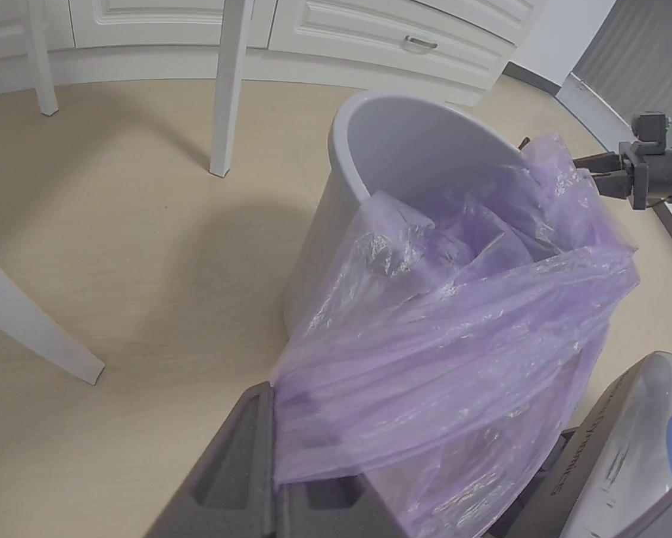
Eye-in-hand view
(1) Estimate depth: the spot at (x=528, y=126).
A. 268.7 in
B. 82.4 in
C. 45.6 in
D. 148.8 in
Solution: C
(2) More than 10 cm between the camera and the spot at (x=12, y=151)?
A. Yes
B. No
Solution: A
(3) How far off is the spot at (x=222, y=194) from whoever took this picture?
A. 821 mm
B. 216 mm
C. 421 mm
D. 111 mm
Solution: C
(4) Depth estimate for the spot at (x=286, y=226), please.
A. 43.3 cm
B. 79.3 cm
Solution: A
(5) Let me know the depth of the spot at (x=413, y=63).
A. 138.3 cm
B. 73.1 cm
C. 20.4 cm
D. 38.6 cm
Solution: B
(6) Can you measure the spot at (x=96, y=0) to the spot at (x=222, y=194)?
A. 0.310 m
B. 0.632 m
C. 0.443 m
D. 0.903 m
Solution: C
